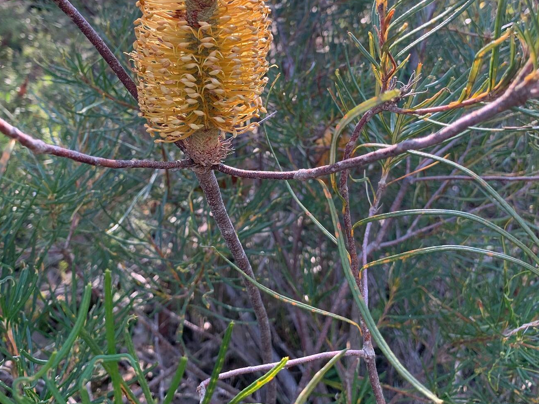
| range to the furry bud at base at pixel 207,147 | 47.9 centimetres |
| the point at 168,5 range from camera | 49.4 centimetres |
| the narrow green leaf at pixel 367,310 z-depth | 38.6 centimetres |
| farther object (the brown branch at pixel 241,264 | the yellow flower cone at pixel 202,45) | The brown branch |
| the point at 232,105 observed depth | 48.1 centimetres |
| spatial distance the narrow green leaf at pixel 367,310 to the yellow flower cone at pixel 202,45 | 18.7 centimetres |
